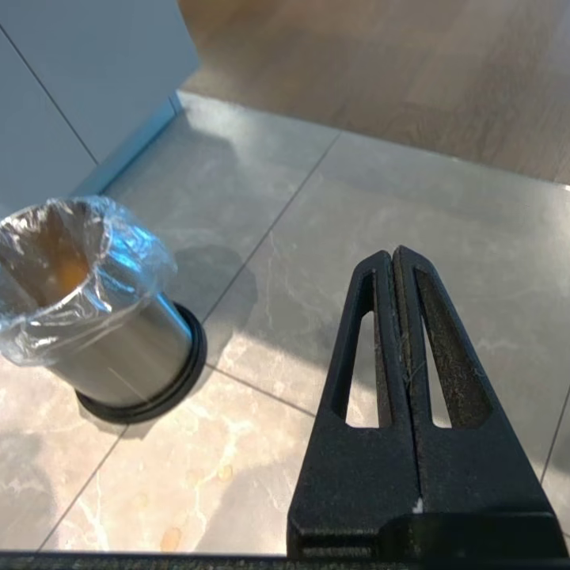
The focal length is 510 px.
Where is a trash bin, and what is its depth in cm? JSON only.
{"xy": [66, 271], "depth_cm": 72.7}
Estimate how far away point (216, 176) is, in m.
1.077
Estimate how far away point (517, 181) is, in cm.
96.9
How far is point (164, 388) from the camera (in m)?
0.802
